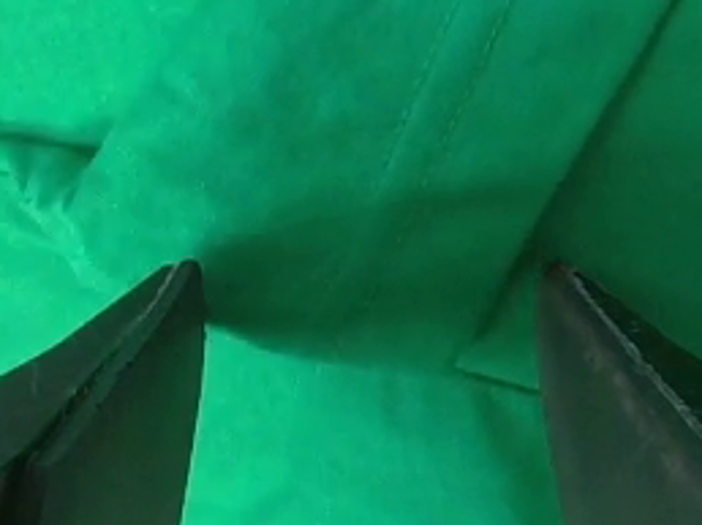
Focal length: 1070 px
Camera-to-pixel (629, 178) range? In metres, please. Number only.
0.137
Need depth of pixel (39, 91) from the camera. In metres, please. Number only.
0.185
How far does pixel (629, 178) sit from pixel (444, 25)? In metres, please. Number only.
0.031
